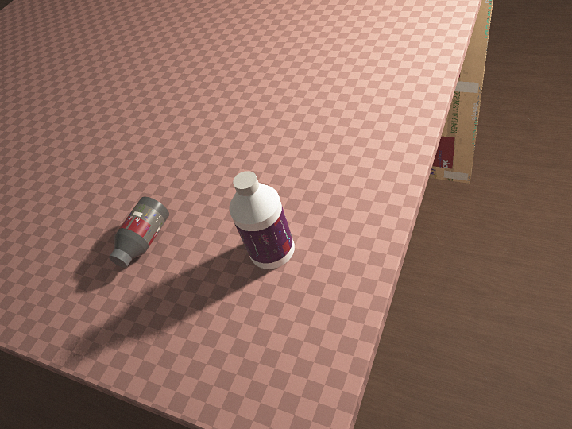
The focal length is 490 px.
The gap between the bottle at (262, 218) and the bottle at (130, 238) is 0.15 meters.
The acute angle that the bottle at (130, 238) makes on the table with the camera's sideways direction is 68°.
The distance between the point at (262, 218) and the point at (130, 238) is 0.23 meters.
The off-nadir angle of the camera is 41°.
